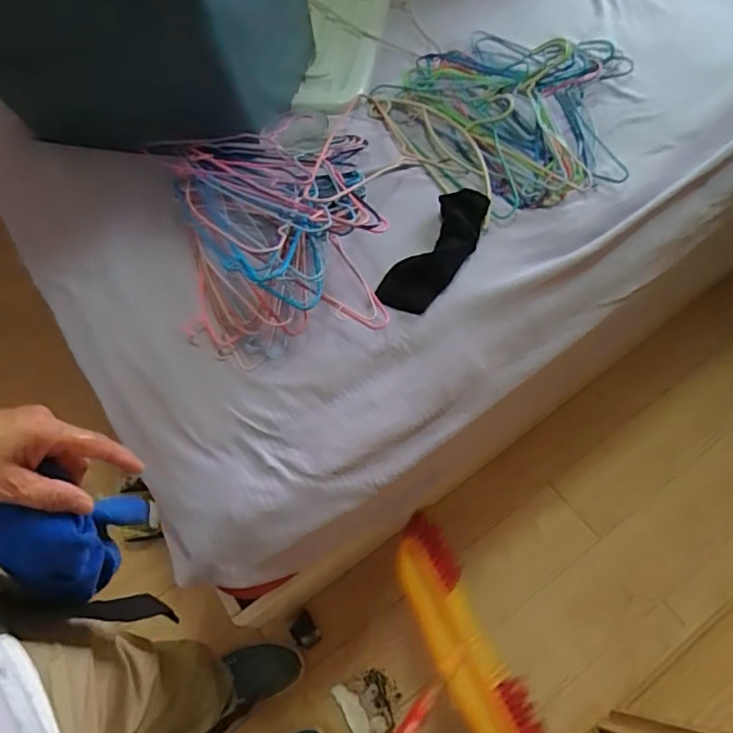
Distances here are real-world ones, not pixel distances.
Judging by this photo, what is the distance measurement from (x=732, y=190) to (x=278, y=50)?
82.0 cm

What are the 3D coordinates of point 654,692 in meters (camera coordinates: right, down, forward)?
(0.524, 0.592, 0.984)

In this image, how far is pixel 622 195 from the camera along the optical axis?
0.846 m

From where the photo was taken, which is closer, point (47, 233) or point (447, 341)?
point (447, 341)

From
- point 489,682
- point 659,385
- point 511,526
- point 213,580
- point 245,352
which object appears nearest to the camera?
point 213,580

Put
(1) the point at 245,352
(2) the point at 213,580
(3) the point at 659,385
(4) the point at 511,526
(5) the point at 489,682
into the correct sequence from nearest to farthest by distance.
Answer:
1. (2) the point at 213,580
2. (1) the point at 245,352
3. (5) the point at 489,682
4. (4) the point at 511,526
5. (3) the point at 659,385

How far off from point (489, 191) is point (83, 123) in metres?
0.765

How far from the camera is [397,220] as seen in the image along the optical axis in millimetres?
884

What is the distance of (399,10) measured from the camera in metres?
1.246

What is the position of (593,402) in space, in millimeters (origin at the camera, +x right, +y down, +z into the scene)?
(538, 85, 1287)

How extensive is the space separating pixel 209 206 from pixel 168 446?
16.47 inches

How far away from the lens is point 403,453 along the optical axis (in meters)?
0.753

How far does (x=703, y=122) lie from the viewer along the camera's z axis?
90.7 cm

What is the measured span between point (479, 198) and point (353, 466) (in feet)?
1.517

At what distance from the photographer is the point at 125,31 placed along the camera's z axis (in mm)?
776

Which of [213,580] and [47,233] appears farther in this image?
[47,233]

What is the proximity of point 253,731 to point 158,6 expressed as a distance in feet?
4.061

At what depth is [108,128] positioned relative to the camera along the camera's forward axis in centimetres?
100.8

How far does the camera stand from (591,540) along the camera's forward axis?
45.32 inches

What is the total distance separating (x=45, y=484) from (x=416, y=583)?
677 mm

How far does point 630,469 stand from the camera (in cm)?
122.2

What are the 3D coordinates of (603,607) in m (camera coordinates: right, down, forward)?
(0.472, 0.480, 1.080)

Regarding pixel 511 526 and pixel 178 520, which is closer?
pixel 178 520
